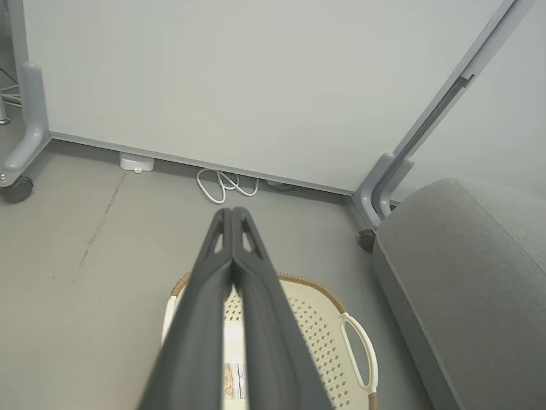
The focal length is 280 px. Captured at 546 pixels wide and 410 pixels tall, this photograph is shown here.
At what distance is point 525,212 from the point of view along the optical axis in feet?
1.78

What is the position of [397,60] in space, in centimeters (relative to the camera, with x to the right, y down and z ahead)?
(29.6, -34.5, 67.9)

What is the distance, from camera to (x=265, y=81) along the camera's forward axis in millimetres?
653

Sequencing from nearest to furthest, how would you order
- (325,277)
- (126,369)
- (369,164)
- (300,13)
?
(126,369) → (300,13) → (325,277) → (369,164)

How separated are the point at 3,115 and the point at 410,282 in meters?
1.15

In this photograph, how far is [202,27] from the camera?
54.9 cm

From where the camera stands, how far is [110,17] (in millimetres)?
500

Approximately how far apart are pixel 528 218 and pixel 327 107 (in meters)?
0.46

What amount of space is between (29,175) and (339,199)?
944 millimetres

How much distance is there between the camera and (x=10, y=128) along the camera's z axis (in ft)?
2.25

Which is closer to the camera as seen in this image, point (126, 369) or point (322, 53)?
point (126, 369)

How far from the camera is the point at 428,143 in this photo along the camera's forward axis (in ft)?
2.88

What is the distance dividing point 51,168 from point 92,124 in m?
0.16

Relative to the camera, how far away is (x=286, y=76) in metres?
0.65

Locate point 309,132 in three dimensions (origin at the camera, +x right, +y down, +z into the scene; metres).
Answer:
(0.099, -0.199, 0.772)

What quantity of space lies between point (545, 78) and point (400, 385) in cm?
85.9

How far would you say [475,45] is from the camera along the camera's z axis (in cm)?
68.7

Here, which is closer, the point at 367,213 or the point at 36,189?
the point at 36,189

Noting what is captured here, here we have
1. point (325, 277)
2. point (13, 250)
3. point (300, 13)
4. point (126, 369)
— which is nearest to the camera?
point (126, 369)

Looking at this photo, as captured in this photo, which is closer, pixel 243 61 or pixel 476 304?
pixel 476 304

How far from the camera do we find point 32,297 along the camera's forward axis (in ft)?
1.43

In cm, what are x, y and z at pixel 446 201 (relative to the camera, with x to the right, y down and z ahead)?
(35.0, -0.8, 60.0)

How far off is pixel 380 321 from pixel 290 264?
0.25 m
